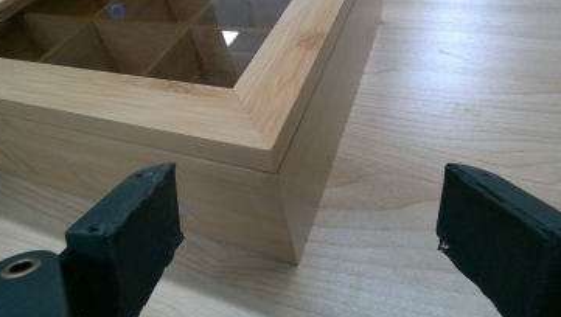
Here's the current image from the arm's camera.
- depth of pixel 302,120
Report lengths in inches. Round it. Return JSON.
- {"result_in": 5}
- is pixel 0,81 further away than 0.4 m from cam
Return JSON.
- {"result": false}
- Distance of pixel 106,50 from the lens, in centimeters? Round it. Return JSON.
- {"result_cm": 21}
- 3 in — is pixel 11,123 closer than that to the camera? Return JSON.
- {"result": false}
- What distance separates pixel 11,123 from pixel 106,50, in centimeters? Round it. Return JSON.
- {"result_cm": 7}
